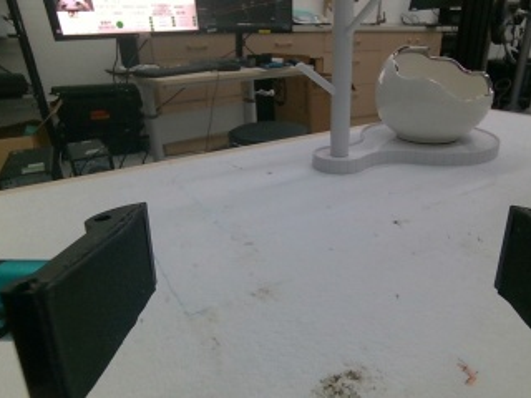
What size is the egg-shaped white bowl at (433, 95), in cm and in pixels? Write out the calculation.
Actual size ~ 12.1 cm
Edge pixels: (379, 81), (480, 118)
Apparent size = sqrt((480 - 379)**2 + (118 - 81)**2) = 108 px
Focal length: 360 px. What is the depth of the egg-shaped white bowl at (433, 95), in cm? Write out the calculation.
Distance from the camera = focal length * actual size / apparent size = 360 * 12.1 / 108 = 40.3 cm
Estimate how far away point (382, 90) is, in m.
0.426
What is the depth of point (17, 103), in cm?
252.6
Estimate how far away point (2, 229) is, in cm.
28.7
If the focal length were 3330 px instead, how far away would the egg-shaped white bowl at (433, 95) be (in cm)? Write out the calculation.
Distance from the camera = focal length * actual size / apparent size = 3330 * 12.1 / 108 = 373.1 cm
